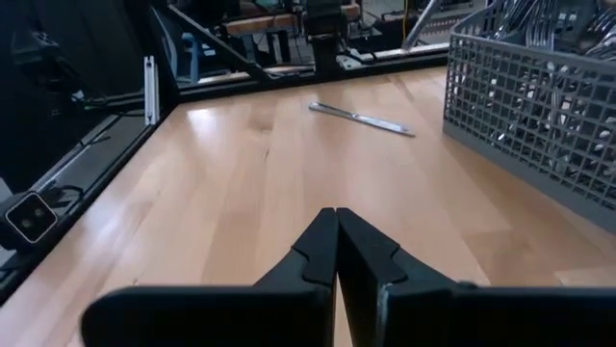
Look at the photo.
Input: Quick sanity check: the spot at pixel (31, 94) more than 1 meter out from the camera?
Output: No.
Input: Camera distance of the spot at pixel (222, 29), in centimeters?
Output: 196.6 centimeters.
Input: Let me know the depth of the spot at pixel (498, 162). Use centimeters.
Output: 35.8 centimeters.
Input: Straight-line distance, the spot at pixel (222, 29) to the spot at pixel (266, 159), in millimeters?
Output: 1824 millimeters.
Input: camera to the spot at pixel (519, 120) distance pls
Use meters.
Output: 0.320 meters.
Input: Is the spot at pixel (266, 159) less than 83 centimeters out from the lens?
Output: Yes.
